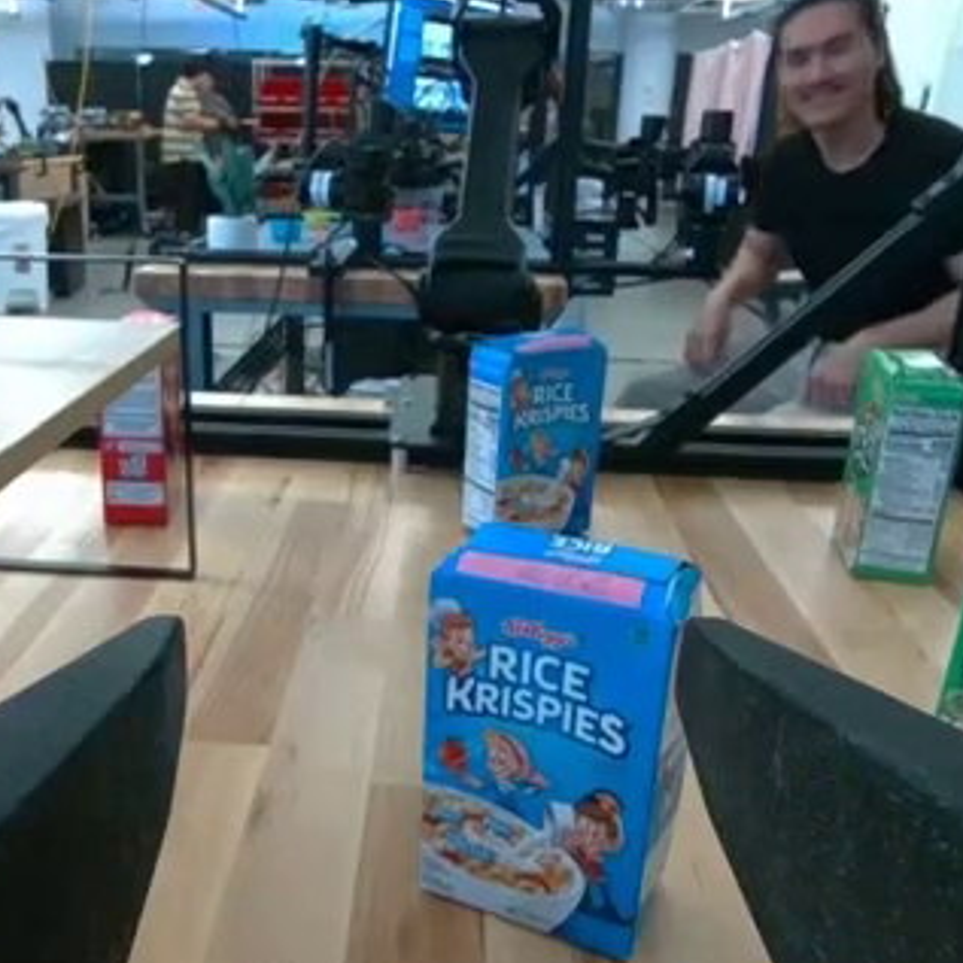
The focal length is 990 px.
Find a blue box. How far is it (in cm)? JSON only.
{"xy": [557, 736], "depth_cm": 29.2}
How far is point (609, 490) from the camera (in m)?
0.716
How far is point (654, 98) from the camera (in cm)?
369.0
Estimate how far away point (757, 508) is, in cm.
68.5
